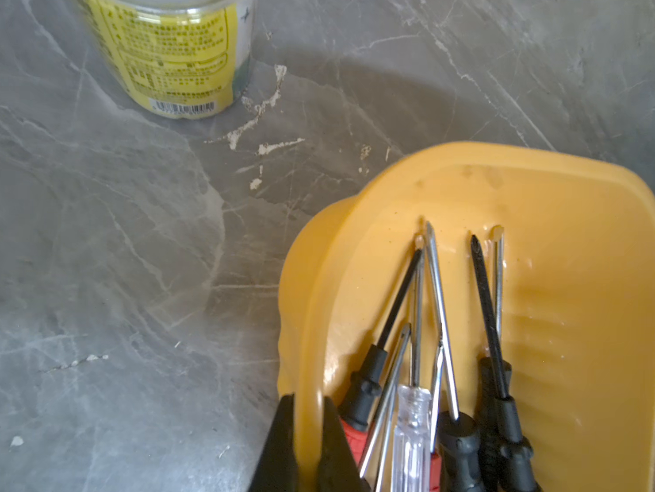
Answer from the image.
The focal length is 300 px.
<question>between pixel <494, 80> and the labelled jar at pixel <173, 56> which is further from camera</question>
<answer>Pixel <494, 80> is further away.</answer>
